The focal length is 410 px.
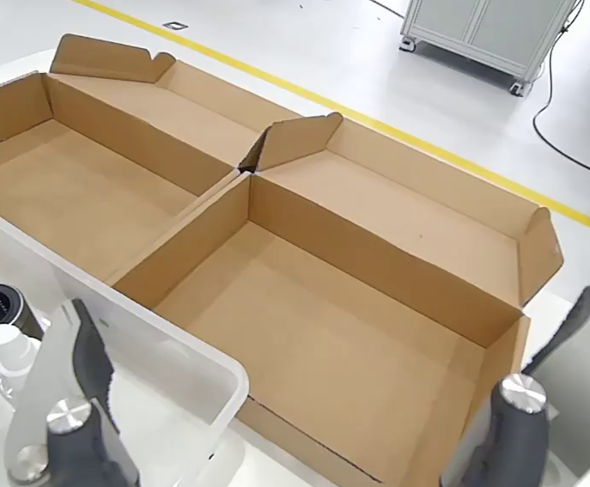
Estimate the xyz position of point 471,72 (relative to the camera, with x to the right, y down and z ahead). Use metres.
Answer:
(1.132, -1.106, 2.641)

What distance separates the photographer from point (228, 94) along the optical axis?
0.693m

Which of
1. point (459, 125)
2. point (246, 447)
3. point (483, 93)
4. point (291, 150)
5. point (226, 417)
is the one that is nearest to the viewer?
point (226, 417)

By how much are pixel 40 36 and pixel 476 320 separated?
8.042 feet

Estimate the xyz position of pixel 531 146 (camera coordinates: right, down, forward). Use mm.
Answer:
(1196, -499, 2046)

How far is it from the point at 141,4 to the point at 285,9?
92.6 cm

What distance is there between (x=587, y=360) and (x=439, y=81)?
2.675 metres

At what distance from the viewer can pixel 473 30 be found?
7.837ft

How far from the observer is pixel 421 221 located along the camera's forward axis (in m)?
0.494

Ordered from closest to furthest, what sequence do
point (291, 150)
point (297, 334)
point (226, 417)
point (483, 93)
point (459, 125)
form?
1. point (226, 417)
2. point (297, 334)
3. point (291, 150)
4. point (459, 125)
5. point (483, 93)

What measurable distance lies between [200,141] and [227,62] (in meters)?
1.844

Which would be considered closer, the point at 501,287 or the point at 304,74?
the point at 501,287

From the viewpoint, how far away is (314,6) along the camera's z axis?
302.4 cm

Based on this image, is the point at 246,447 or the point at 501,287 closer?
the point at 246,447

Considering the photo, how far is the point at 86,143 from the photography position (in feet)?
1.844

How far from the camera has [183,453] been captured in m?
0.319

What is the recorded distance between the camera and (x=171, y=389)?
0.340 m

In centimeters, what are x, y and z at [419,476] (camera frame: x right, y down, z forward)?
(10.3, 19.5, 32.4)

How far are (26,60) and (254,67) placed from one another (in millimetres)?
1607

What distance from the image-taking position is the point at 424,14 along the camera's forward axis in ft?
8.092

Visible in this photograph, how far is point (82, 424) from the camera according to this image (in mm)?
81

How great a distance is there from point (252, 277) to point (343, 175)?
0.640ft

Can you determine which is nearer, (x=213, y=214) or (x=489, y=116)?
(x=213, y=214)
